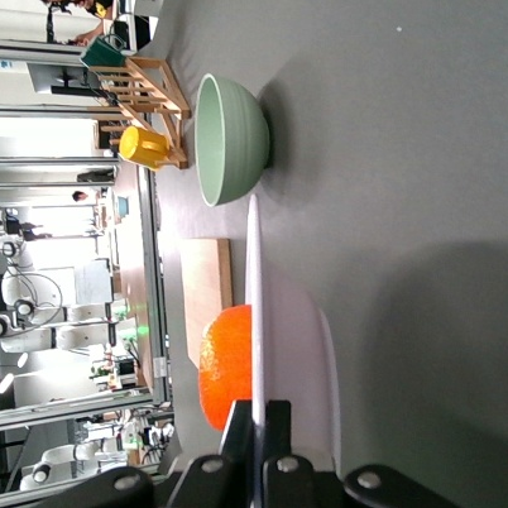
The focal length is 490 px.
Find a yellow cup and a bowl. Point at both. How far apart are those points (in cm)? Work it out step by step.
Yellow cup: pixel (142, 147), depth ≈ 90.2 cm
Bowl: pixel (231, 132), depth ≈ 44.3 cm
Gap in the image plane ≈ 23.6 cm
Depth gap = 90.2 - 44.3 = 45.9 cm
Distance = √(gap in the image plane² + depth gap²) = √(23.6² + 45.9²) = 51.6 cm
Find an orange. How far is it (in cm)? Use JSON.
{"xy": [225, 355], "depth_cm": 20.9}
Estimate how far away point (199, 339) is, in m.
0.865
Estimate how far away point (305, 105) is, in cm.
40.9
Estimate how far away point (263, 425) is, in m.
0.143
